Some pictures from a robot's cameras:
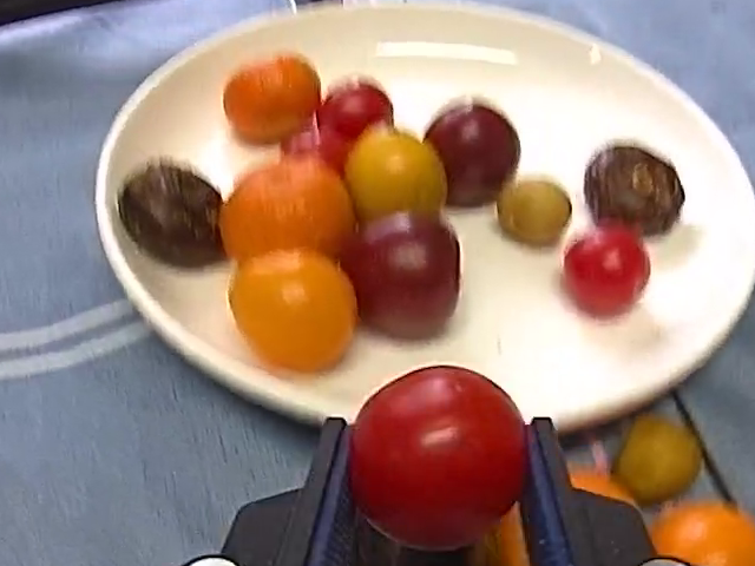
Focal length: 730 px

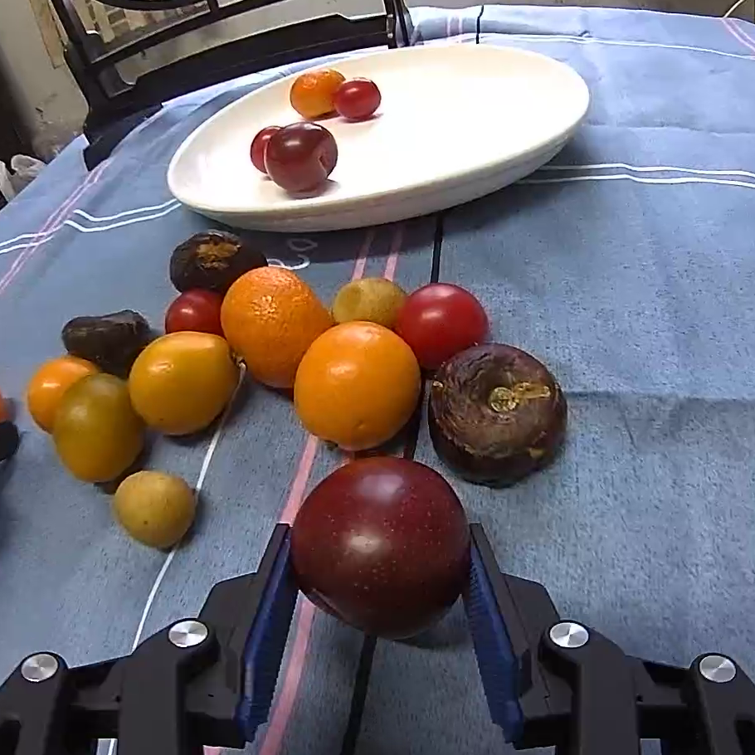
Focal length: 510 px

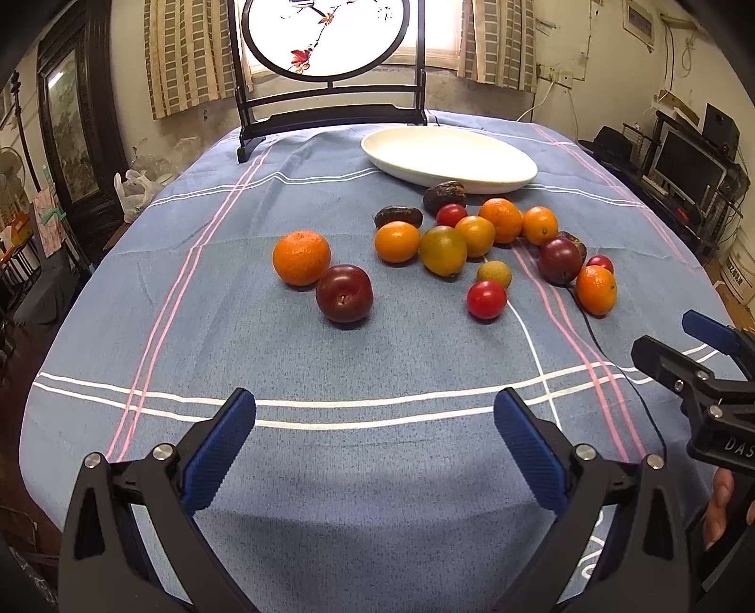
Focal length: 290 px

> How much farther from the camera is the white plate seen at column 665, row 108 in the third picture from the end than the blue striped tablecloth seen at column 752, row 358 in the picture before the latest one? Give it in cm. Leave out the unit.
17.7
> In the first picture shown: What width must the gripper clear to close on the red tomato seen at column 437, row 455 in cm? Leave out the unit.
2.6
